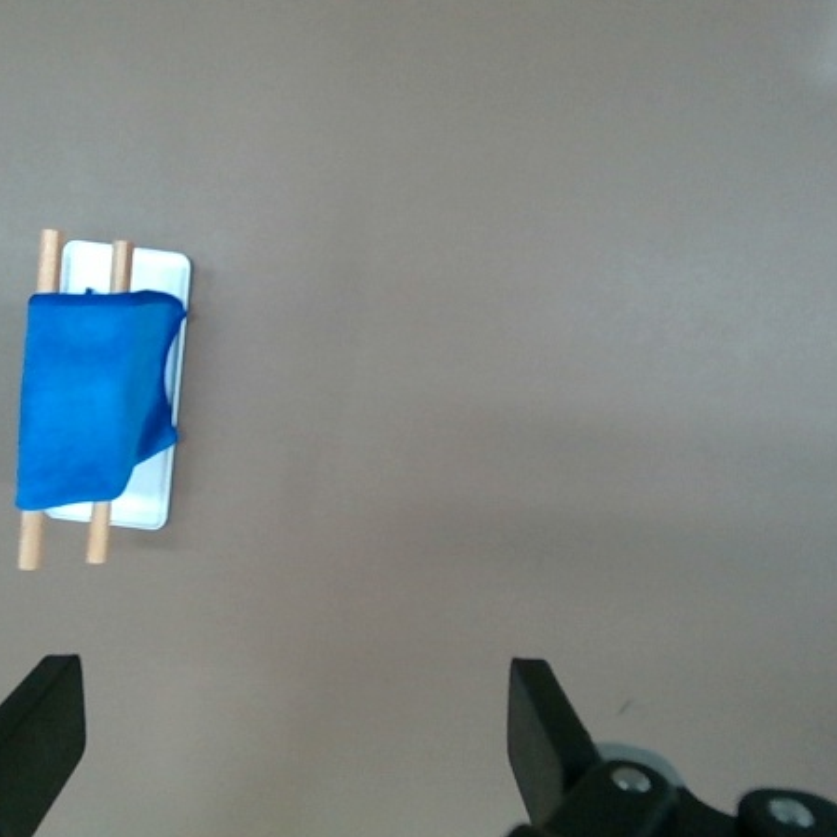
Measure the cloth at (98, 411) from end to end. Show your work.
True span ≈ 14.9 cm
Edge pixels: (92, 499), (107, 295)
Span in pixels = √((107 − 92)² + (499 − 295)²) = 205 px
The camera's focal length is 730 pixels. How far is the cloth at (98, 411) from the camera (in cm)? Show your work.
Depth = focal length × true span / span in pixels = 730 × 14.9 / 205 = 53.1 cm
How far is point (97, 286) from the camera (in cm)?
61.3
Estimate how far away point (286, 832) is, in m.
0.696
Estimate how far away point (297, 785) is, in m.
0.689
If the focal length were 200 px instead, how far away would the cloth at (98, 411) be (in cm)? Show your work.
Depth = focal length × true span / span in pixels = 200 × 14.9 / 205 = 14.5 cm
